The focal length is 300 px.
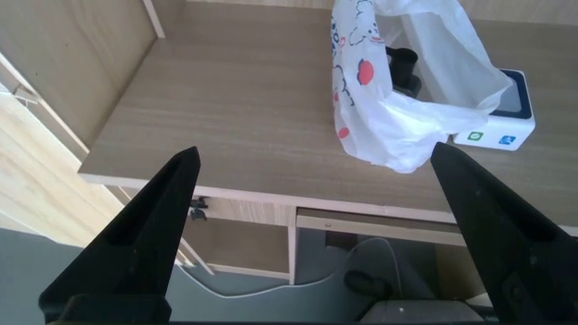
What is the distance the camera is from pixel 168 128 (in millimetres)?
480

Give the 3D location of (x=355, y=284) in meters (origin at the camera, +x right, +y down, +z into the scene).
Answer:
(0.224, 0.412, 1.016)

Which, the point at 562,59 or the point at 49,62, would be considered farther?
the point at 562,59

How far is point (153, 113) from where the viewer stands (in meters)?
0.50

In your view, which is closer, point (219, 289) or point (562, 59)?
point (562, 59)

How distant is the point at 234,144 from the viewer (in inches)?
18.28

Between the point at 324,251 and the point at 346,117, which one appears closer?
the point at 346,117

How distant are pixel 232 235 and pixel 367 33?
2.624 ft

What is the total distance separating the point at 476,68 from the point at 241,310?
923mm

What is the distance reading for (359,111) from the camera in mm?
359

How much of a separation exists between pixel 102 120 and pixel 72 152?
0.07 m

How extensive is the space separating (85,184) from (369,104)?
0.54m

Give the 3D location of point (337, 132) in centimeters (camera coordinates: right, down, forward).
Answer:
(6.9, -4.3, 43.9)

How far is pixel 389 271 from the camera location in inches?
41.00

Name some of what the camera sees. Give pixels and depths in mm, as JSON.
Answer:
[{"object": "worktop", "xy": [240, 116], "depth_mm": 498}]

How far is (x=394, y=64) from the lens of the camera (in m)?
0.39

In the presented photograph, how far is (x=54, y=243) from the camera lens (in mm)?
1158

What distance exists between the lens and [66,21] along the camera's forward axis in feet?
1.37
